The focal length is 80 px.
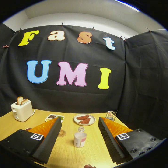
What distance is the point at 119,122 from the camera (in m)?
0.575

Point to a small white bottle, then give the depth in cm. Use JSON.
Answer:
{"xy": [80, 137], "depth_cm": 25.9}

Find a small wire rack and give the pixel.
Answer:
[110, 115]

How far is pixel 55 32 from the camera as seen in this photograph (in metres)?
0.786

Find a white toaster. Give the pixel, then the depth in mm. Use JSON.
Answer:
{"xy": [22, 110], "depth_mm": 411}

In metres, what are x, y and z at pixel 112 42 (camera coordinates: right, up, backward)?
(0.453, 0.746, -0.978)

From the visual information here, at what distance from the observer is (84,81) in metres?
0.903

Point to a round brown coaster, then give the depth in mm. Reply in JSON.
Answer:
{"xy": [62, 133], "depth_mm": 389}

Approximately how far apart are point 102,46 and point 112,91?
29.55 inches

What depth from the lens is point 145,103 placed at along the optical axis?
0.665 m

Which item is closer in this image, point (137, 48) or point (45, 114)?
point (45, 114)

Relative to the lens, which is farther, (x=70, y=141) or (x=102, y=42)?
(x=102, y=42)

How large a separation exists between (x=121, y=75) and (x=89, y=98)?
601 millimetres

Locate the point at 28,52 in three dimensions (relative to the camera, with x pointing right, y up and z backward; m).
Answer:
(-0.709, 0.476, -0.728)

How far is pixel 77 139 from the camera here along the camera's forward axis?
0.255 metres

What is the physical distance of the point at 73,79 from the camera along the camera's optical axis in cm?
87.4

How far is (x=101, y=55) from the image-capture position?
0.941 m

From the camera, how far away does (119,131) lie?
0.079 m

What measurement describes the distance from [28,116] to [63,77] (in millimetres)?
607

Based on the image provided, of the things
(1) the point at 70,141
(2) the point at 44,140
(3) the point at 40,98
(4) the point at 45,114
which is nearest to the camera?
(2) the point at 44,140

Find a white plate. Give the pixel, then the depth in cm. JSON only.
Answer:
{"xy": [84, 119], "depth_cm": 62.9}

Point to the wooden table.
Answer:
(70,152)

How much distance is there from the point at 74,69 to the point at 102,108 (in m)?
0.691
